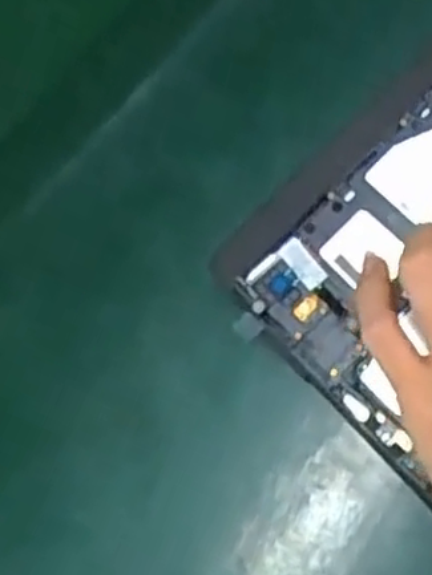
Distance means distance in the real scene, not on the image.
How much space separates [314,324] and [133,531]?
12.4cm

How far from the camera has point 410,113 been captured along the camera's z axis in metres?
0.380

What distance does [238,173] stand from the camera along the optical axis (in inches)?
16.62

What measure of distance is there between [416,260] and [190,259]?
14.1cm

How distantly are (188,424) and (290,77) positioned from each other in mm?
174

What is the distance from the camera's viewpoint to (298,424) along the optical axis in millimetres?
393

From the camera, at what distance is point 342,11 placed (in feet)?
1.408

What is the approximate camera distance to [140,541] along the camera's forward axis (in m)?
0.403

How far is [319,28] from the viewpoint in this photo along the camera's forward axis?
431 mm

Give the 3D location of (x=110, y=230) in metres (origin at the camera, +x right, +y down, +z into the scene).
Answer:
(-0.050, -0.028, 0.425)

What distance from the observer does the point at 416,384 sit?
0.992 feet

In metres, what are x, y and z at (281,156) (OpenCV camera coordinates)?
(0.032, -0.064, 0.420)

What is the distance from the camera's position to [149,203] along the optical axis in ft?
1.392

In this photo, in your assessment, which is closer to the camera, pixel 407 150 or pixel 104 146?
pixel 407 150

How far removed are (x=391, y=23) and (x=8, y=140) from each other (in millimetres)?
202

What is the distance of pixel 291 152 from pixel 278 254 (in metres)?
0.065

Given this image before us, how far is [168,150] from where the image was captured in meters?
0.428

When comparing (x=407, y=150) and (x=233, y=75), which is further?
(x=233, y=75)

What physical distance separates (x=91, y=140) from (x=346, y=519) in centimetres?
21.4

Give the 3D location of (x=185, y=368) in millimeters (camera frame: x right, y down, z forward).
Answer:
(-13, 36, 412)
